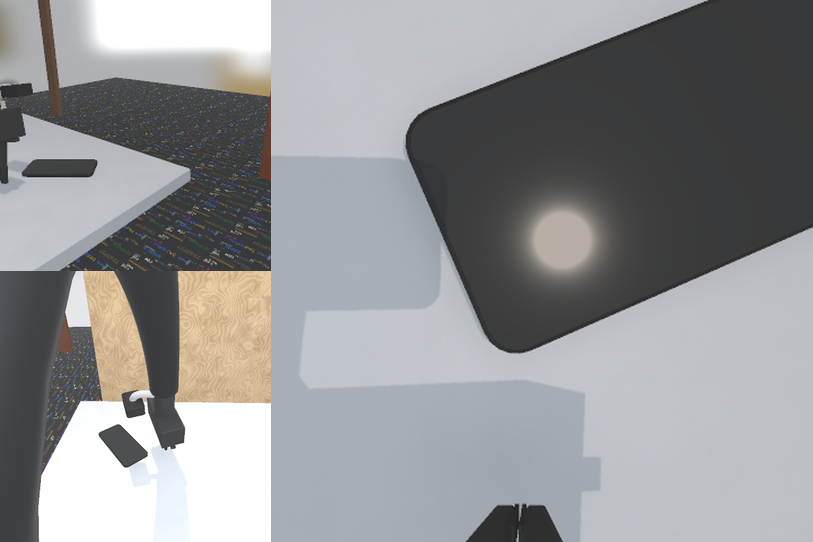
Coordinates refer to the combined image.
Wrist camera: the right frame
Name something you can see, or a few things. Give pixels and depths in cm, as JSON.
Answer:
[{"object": "phone", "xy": [666, 148], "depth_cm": 15.1}]

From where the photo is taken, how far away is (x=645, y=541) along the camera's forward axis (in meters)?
0.17

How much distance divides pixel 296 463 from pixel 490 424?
0.182 ft

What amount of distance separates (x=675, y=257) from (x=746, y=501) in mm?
84

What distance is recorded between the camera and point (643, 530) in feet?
0.54

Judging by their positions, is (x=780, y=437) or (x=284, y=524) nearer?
(x=284, y=524)

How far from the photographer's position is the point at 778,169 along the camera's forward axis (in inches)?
6.15

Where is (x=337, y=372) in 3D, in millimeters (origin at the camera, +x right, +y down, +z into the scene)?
(-57, 29, 150)

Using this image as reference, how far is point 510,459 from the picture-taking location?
0.520 ft

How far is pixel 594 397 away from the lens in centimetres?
16.1

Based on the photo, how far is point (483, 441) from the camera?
15.7 centimetres

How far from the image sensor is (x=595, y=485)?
6.40 inches

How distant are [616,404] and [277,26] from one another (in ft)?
0.46

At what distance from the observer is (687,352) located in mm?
164

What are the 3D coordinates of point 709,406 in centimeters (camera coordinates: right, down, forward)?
(5.2, 4.2, 16.6)

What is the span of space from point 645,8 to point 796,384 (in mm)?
123
